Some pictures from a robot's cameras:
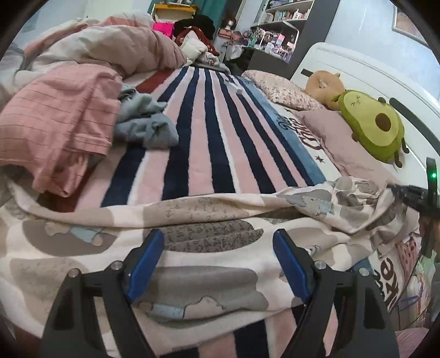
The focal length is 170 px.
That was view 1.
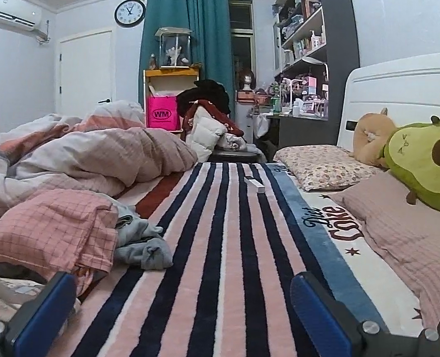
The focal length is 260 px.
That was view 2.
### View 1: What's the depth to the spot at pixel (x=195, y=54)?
Roughly 1332 mm.

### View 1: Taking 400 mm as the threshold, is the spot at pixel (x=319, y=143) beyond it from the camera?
Yes.

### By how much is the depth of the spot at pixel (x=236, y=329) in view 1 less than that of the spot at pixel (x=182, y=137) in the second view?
2148 mm.

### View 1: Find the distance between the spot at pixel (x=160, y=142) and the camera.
Roughly 249 mm.

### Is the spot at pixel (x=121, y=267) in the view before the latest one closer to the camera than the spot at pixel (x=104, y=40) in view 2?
Yes.

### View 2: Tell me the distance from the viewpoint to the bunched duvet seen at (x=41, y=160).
Roughly 597 mm.

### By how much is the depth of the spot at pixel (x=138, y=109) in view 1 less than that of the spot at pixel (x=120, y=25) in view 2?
2468 mm.

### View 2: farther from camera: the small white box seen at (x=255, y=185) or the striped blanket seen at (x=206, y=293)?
The small white box.

